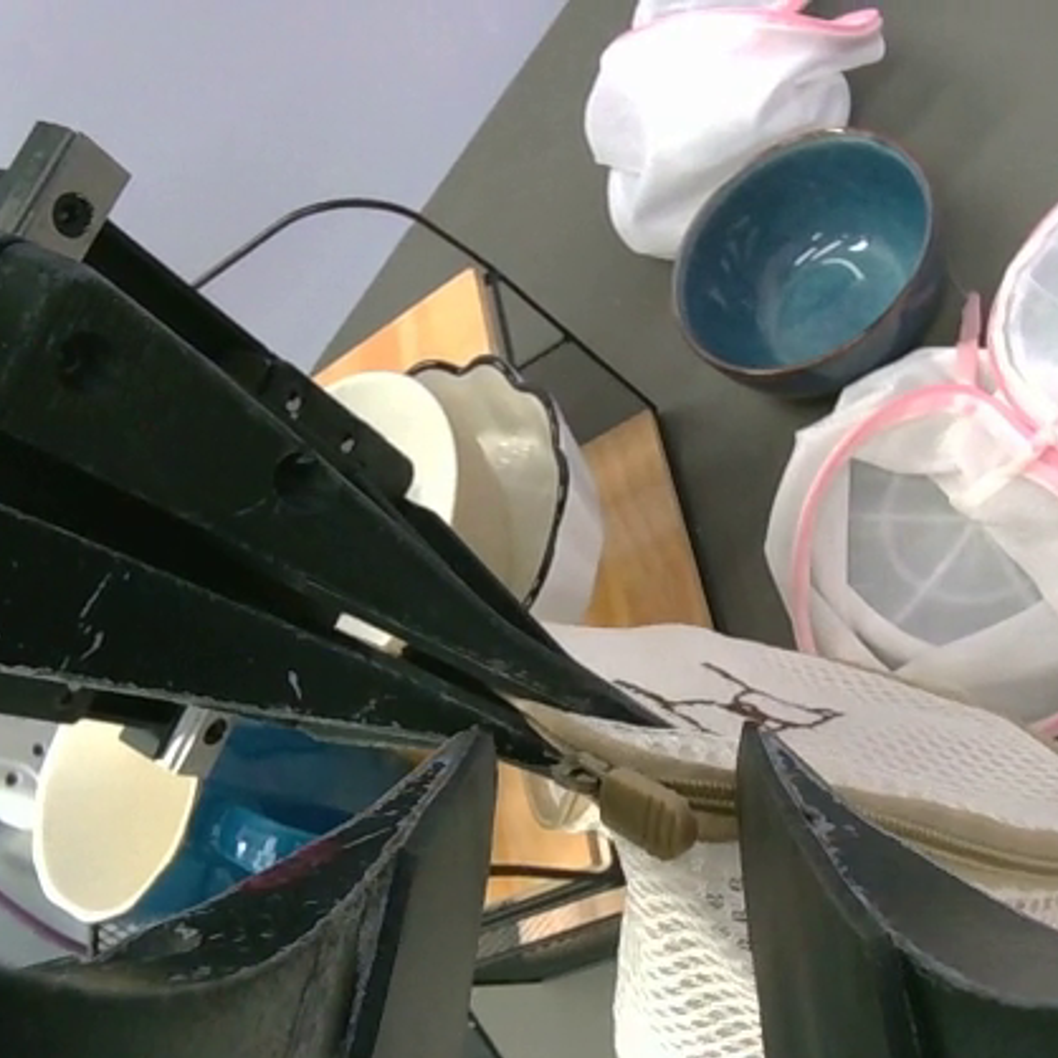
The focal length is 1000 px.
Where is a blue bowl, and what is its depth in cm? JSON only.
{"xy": [811, 264], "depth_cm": 55.2}
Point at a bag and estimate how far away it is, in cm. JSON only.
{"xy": [704, 87], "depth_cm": 49.9}
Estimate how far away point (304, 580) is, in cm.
14.8
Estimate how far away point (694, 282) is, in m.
0.535
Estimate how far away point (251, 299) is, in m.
0.790
